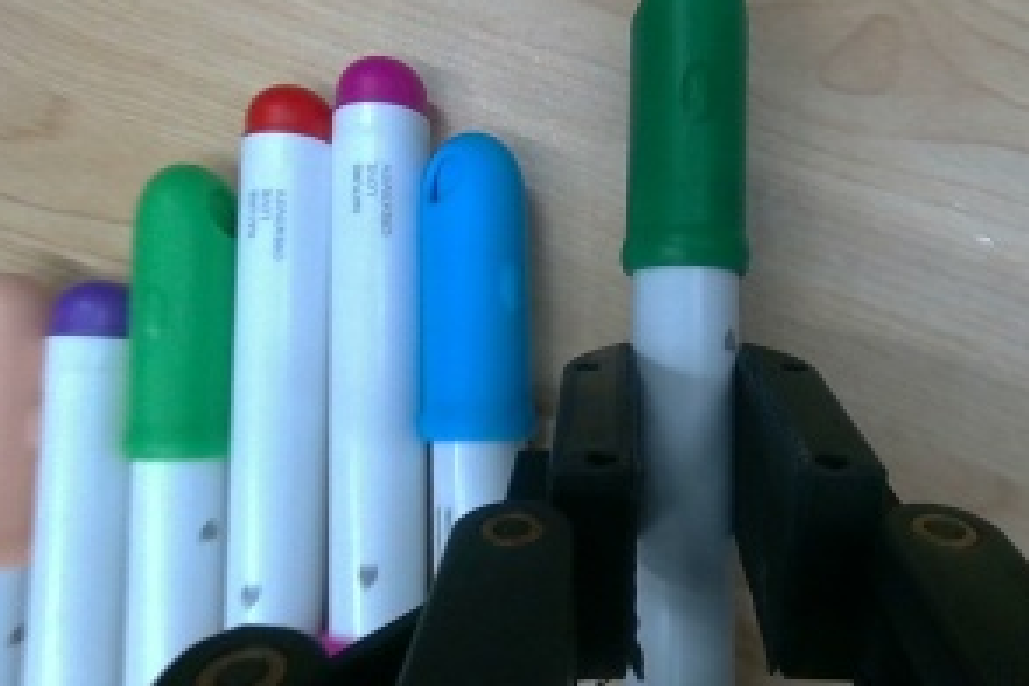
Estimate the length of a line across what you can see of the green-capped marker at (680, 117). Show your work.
Real size: about 1.4 cm
Edge pixels: (631, 117), (743, 117)
Apparent size = 743 - 631 = 112 px
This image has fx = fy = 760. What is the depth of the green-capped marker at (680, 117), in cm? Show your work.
Depth = focal length * real size / apparent size = 760 * 1.4 / 112 = 9.5 cm
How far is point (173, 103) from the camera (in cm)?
13.6
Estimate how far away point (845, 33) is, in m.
0.124
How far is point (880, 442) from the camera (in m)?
0.120
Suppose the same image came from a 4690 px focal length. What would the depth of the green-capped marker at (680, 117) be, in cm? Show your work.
Depth = focal length * real size / apparent size = 4690 * 1.4 / 112 = 58.6 cm
